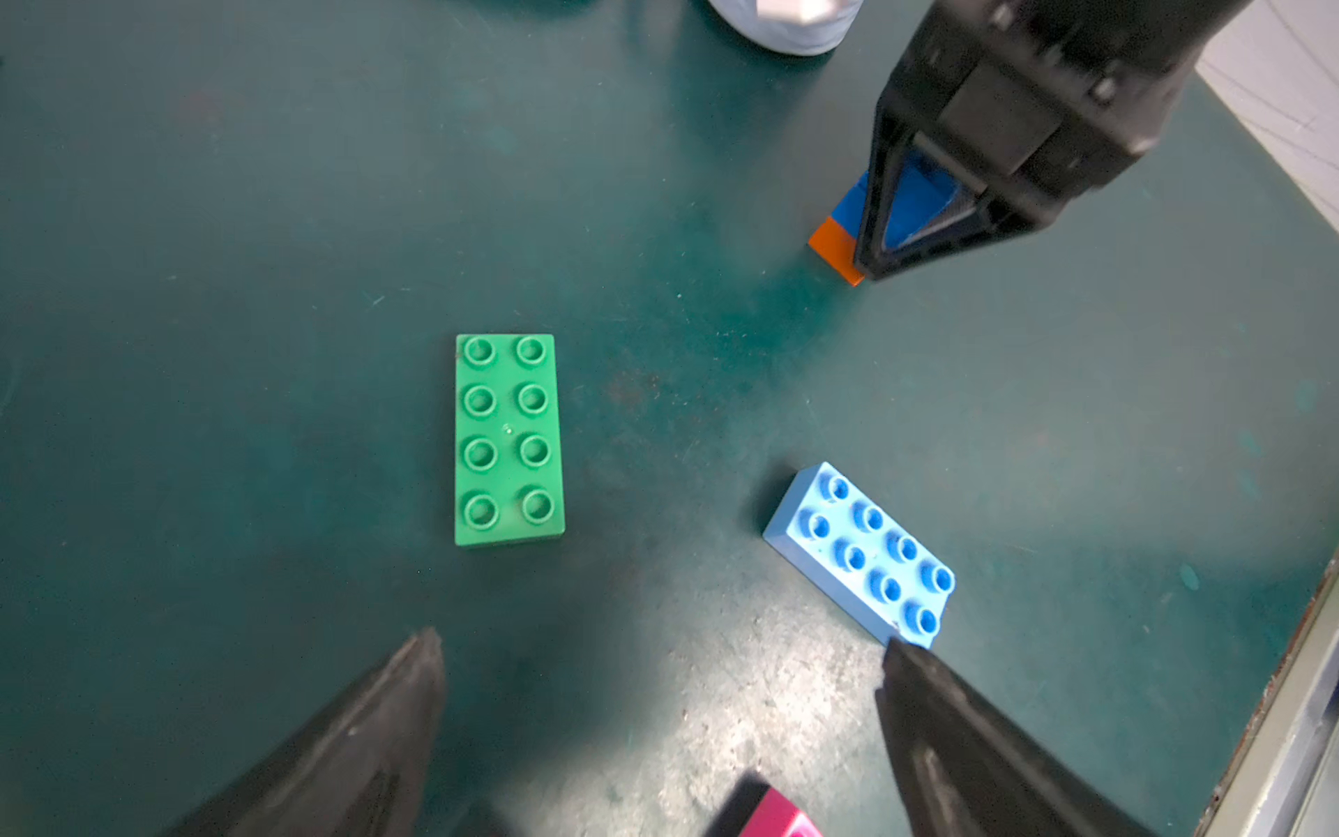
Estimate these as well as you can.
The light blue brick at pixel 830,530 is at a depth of 16 centimeters.
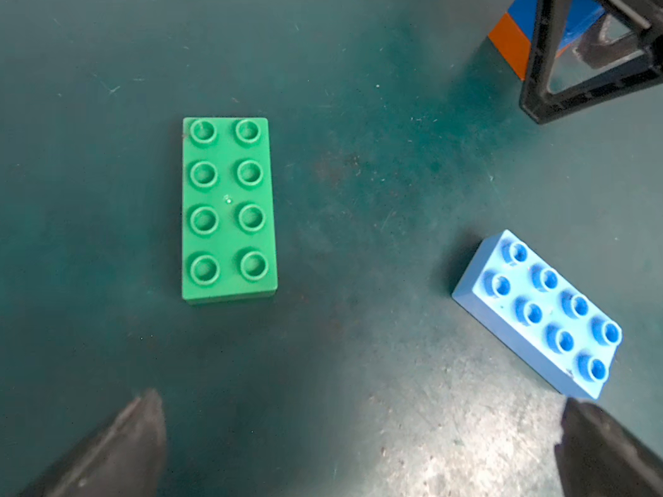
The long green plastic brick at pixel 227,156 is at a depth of 16 centimeters.
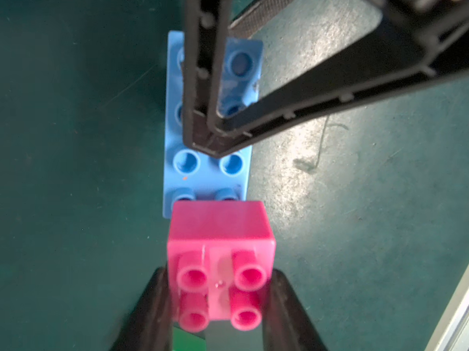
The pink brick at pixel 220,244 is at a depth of 7 centimeters.
